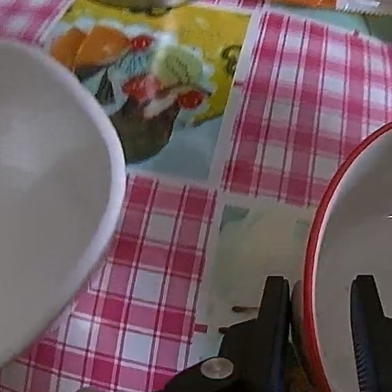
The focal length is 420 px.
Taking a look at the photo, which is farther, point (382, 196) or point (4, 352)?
point (382, 196)

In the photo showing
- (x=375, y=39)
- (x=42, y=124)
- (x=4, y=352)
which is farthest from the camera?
(x=375, y=39)

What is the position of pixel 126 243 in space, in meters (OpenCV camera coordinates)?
(-0.031, 0.021, 0.182)

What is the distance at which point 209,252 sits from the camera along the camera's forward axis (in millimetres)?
181

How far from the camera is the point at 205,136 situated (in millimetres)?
204

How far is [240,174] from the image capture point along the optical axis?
0.641ft

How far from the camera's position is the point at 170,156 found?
0.199 m

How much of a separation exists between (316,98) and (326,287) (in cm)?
11.4

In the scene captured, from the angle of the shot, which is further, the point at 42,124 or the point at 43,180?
the point at 43,180

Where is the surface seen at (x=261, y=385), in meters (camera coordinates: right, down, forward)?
(0.011, 0.038, 0.077)

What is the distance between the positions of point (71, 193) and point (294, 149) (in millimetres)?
107

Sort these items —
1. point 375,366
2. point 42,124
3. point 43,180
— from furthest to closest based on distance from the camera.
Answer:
1. point 43,180
2. point 42,124
3. point 375,366

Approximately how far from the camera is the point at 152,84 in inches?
8.43

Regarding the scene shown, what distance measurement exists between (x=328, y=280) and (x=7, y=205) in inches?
5.75

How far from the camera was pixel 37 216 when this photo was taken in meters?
0.185

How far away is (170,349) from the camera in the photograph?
6.49 inches

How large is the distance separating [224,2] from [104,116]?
151mm

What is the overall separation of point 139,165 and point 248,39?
9.9cm

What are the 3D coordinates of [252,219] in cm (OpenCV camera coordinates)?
(2.5, 1.0, 18.7)

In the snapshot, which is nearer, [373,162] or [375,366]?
[375,366]

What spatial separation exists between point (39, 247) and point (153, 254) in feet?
0.174

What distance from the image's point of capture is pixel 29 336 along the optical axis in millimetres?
107

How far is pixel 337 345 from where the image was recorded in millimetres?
131
